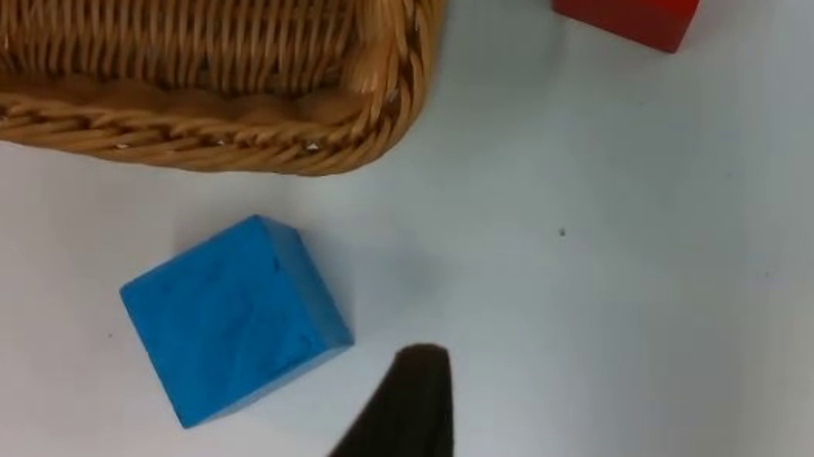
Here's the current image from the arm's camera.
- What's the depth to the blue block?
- The distance from the camera to the blue block is 293 millimetres.
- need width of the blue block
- From the image, the width of the blue block is estimated at 60 millimetres.
